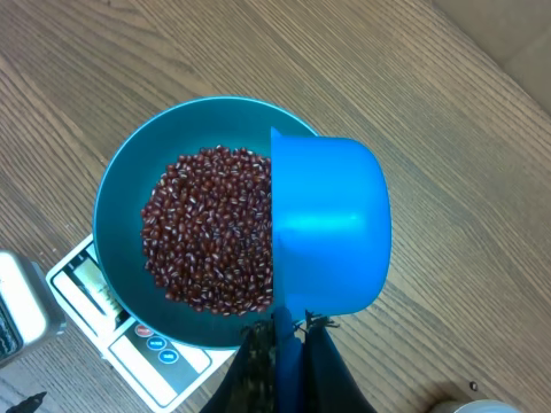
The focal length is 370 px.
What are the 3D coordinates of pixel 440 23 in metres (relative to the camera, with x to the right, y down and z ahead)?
(0.184, -0.204, 0.400)

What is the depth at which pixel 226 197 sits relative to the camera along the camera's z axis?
296mm

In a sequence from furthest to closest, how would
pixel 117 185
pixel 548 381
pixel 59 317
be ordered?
pixel 548 381, pixel 117 185, pixel 59 317

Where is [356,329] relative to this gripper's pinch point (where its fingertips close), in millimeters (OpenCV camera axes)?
(68, 79, 242)

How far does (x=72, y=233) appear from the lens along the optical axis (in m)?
0.339

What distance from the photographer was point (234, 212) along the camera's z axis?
29.4 cm

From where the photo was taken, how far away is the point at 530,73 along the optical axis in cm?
37.4

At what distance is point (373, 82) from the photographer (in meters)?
0.382

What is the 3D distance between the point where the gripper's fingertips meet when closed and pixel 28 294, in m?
0.120

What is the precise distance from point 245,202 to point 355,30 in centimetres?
23.6

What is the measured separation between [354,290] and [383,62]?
13.74 inches

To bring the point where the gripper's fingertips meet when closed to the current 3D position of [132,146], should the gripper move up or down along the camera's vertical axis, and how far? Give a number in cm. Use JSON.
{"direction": "up", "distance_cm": 7.5}

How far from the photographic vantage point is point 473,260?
1.163 feet

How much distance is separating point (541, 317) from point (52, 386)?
17.64 inches

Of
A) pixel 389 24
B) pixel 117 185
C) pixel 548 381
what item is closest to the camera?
pixel 117 185

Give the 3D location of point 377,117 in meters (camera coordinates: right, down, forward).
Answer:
(0.105, -0.091, 0.375)

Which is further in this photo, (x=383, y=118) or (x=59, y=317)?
(x=383, y=118)

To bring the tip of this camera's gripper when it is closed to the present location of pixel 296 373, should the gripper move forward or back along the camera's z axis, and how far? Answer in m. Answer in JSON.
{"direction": "back", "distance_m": 0.022}

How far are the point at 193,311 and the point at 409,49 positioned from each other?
1.115 feet

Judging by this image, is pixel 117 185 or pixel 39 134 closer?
pixel 117 185

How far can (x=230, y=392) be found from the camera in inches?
2.39

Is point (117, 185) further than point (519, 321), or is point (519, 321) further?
point (519, 321)

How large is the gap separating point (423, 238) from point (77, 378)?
13.00 inches

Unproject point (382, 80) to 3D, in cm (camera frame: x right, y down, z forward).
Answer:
(11.3, -13.2, 38.3)

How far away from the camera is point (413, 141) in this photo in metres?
0.373

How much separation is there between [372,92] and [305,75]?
71 mm

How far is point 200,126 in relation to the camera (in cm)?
28.3
